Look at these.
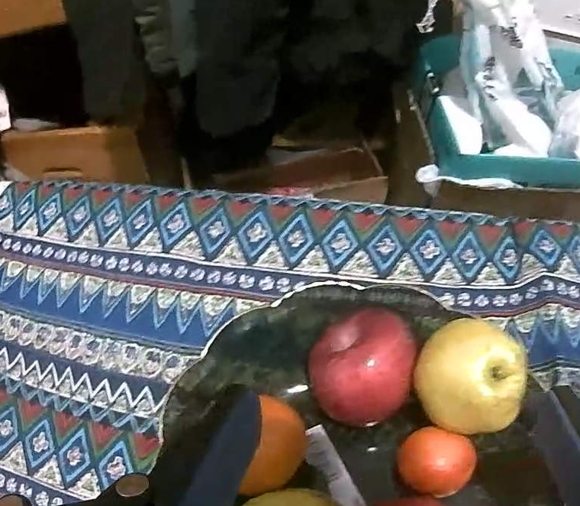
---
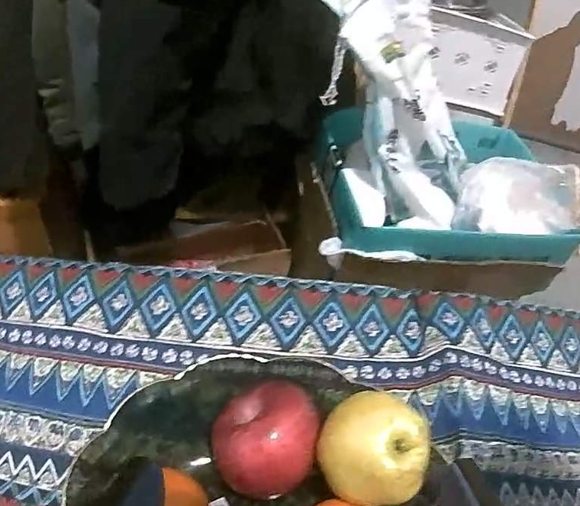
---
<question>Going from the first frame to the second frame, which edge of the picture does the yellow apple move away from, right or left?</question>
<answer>Right.</answer>
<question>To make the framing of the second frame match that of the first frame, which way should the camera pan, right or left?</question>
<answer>Left.</answer>
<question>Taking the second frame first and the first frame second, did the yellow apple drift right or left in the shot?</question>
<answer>Right.</answer>
